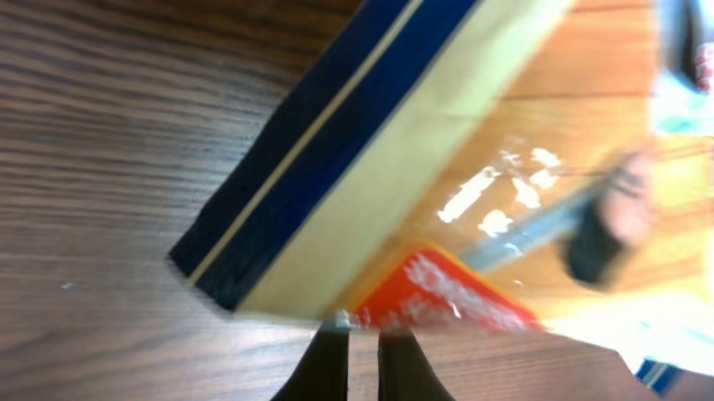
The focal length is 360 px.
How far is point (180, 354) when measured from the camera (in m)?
0.156

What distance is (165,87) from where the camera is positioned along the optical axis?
0.297 ft

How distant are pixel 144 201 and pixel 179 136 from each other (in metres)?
0.026

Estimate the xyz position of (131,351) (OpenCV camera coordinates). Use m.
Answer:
(-0.095, 0.062, 0.149)

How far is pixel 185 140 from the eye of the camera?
100 millimetres

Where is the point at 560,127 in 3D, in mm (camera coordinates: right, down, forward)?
(64, -24, 115)

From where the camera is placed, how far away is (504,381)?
0.228 meters

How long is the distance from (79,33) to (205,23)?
0.028 metres

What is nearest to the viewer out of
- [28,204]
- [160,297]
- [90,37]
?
[90,37]

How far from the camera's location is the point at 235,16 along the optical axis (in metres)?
0.084

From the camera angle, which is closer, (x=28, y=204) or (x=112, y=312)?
(x=28, y=204)

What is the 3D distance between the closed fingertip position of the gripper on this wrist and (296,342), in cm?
8.0

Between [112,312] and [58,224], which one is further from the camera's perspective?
[112,312]

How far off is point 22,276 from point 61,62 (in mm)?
78

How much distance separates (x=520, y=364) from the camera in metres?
0.221

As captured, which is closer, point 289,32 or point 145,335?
point 289,32

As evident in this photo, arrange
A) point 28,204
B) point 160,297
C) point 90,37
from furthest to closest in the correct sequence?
point 160,297 → point 28,204 → point 90,37

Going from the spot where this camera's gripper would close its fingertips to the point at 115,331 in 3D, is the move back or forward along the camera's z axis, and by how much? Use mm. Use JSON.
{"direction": "forward", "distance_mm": 45}

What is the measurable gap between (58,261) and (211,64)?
0.280 ft

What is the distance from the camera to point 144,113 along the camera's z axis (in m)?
0.093

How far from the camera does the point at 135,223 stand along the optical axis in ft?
0.369

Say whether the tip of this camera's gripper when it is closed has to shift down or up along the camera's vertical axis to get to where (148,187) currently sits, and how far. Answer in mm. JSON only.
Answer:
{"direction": "up", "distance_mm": 38}

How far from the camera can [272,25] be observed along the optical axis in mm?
87

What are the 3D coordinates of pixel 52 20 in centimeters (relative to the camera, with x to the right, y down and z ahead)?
(-6.7, -4.0, 7.9)

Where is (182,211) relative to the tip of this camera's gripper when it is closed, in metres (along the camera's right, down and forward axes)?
(-0.054, -0.031, 0.018)

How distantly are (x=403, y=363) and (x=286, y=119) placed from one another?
0.067 metres
